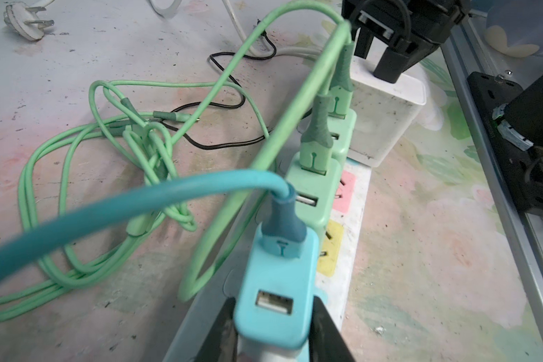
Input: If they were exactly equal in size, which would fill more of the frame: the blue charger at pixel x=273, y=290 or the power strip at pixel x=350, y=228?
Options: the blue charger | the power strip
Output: the blue charger
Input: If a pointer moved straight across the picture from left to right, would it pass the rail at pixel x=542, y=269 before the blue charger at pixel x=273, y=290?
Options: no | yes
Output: no
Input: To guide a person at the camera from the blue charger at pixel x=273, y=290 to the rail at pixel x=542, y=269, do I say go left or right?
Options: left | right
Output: right
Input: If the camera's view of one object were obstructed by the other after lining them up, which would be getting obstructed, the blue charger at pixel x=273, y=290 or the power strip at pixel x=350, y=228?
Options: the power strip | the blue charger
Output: the power strip
